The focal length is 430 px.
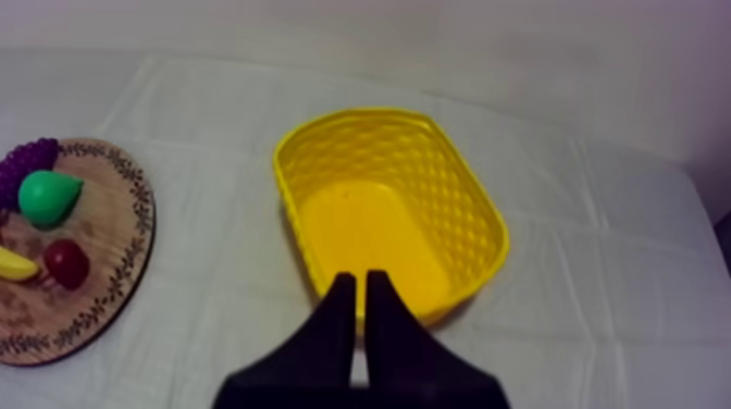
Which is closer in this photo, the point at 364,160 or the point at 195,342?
the point at 195,342

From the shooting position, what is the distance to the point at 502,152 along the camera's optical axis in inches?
22.55

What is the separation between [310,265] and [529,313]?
254mm

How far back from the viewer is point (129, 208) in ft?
1.351

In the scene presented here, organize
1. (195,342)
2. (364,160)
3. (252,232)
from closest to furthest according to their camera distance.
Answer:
(195,342) → (252,232) → (364,160)

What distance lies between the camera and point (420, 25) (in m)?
0.554

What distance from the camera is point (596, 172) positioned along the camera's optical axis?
23.17 inches

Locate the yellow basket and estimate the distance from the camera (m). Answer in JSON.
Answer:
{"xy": [470, 215], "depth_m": 0.407}

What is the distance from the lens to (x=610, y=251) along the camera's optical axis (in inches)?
19.73

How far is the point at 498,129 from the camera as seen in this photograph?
60.0 cm

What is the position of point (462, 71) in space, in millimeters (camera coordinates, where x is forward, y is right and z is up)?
(598, 127, 200)

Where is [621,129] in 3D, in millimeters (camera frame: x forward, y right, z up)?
(634, 421, 131)

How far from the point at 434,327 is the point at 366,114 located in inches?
8.86

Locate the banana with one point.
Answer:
[11, 265]

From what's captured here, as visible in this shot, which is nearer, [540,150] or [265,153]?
[265,153]

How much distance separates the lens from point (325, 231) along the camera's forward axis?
0.449 meters

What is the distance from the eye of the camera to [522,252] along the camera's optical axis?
0.477 metres

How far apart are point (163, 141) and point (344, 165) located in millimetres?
239

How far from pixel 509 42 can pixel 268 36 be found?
13.94 inches
